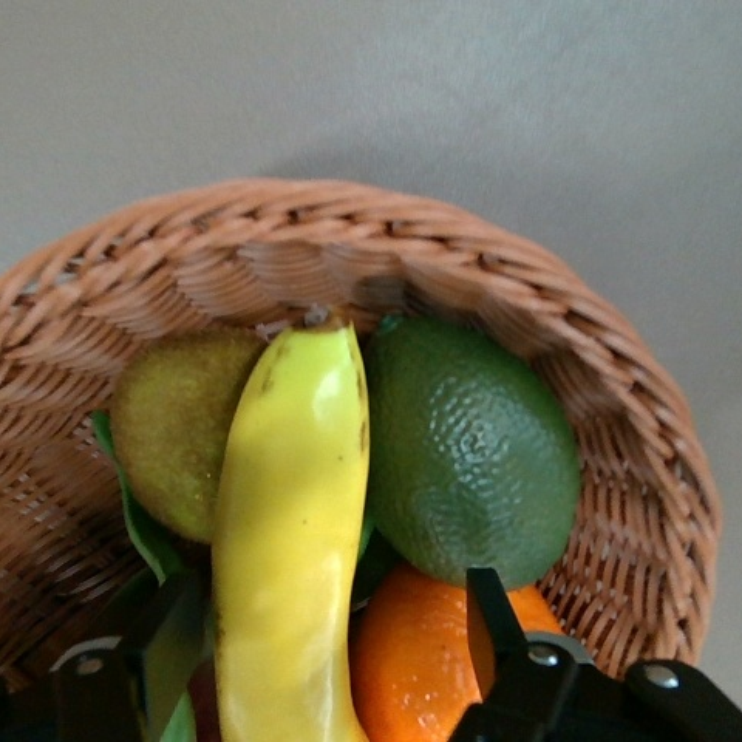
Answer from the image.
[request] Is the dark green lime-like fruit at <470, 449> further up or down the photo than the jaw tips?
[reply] up
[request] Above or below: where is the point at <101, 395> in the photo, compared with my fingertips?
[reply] above
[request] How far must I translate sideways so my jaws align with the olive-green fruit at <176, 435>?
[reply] 42 millimetres left
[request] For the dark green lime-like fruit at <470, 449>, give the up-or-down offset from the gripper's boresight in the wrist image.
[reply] 42 millimetres up
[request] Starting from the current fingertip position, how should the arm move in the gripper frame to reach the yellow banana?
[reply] 8 millimetres left, 24 millimetres up and 24 millimetres back
